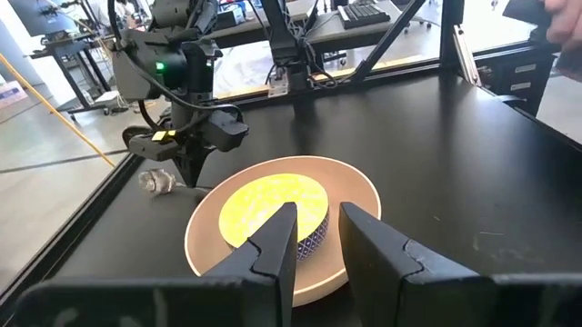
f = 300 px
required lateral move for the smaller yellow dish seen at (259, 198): left
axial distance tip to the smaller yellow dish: 20.6 cm
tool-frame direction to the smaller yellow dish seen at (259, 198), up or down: down
